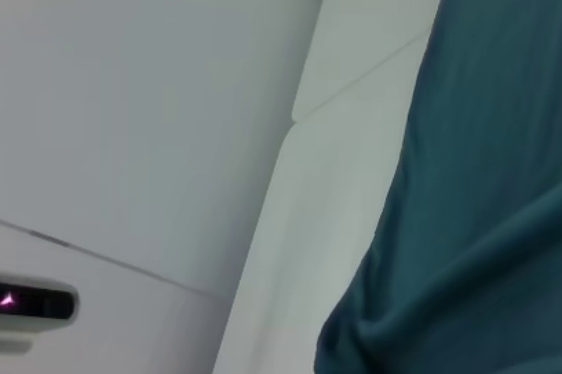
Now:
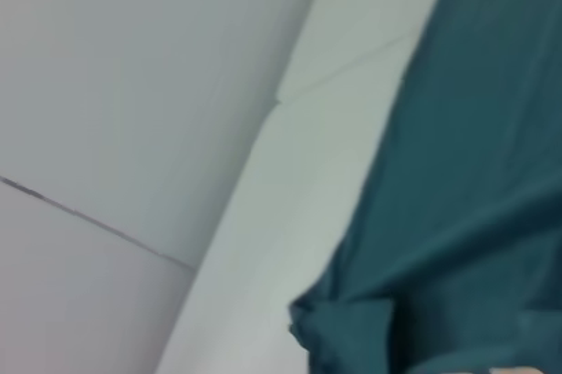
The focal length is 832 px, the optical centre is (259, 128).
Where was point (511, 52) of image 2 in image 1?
[526, 44]
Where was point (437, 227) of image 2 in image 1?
[471, 236]
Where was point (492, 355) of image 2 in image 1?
[547, 368]
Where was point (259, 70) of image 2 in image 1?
[271, 92]
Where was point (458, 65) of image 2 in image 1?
[471, 64]
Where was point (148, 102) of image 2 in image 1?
[162, 138]
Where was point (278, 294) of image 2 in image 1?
[316, 321]
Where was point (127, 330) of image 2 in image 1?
[167, 373]
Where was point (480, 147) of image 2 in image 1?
[505, 147]
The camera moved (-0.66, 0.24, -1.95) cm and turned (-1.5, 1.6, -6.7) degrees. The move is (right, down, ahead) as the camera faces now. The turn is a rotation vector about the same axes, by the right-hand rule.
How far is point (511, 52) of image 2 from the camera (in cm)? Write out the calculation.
In image 1: (526, 44)
Lens distortion: small
With the camera's turn undone = (526, 44) rotated by (1.5, -1.6, 6.7) degrees = (510, 53)
Disparity in x = 510 − 511 = -1 px, too small to triangulate
Estimated depth ≈ 52.9 cm
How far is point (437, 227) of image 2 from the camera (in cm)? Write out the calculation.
In image 1: (471, 236)
Lens distortion: small
With the camera's turn undone = (471, 236) rotated by (1.5, -1.6, 6.7) degrees = (433, 236)
Disparity in y = 236 − 227 = 9 px, too small to triangulate
Estimated depth ≈ 50.9 cm
